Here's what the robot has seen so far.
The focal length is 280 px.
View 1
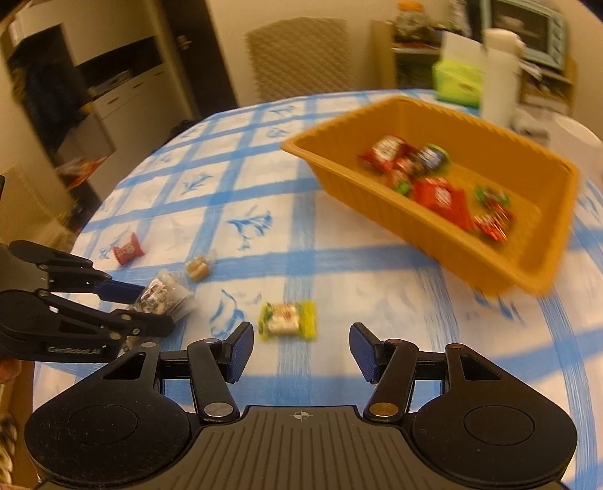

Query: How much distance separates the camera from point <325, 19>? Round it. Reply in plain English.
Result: I'd estimate 83cm.
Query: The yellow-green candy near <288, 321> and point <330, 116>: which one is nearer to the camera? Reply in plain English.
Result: Going with the yellow-green candy near <288, 321>.
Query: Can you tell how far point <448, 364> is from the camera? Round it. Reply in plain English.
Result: Maybe 7cm.
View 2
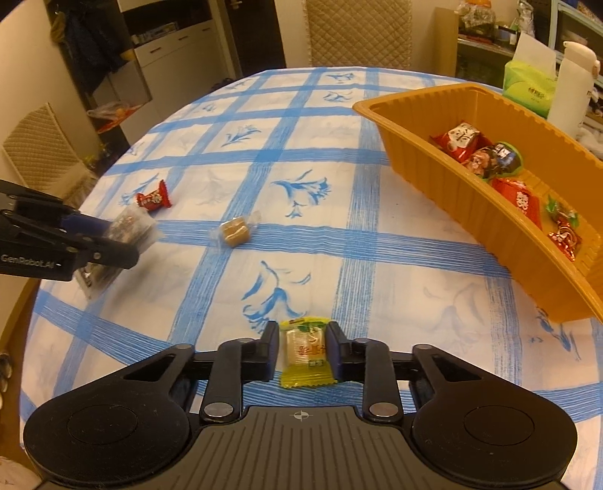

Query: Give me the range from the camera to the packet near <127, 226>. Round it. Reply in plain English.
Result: 19cm, roughly.
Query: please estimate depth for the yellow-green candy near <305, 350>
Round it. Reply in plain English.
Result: Approximately 13cm.
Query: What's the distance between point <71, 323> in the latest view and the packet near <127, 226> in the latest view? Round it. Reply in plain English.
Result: 13cm
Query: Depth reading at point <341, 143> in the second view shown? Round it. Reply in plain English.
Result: Its depth is about 30cm.
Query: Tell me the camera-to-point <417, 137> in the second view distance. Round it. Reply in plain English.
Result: Around 18cm.
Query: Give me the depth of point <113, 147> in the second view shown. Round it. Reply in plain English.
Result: Approximately 170cm.
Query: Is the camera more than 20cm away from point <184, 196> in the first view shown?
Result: Yes
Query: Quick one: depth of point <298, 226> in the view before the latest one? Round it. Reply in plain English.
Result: I'd say 29cm.
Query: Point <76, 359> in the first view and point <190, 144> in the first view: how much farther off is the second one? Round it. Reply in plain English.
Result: Roughly 39cm farther from the camera.
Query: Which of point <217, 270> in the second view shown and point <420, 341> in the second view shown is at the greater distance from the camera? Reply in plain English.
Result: My answer is point <217, 270> in the second view shown.
